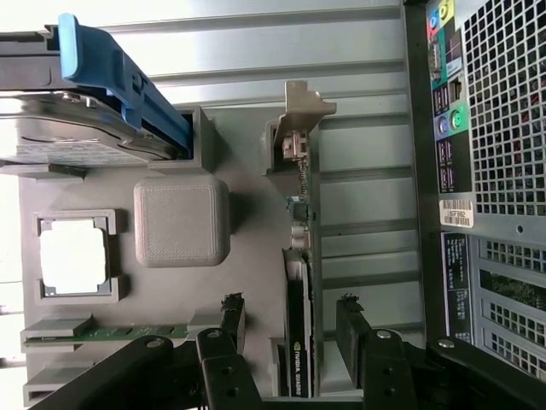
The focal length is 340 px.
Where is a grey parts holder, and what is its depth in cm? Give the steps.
Pixel: (182, 231)
Endpoints: (134, 220), (228, 217)
Span in the image = √((228 − 134)² + (220 − 217)²) = 94 px
Physical span ≈ 2.9 cm
Depth = focal length × physical span / span in the image = 340 × 2.9 / 94 = 10.5 cm
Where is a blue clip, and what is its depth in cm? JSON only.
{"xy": [94, 60], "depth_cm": 9.0}
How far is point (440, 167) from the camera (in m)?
0.231
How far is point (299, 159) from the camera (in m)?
0.170
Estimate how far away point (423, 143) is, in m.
0.235
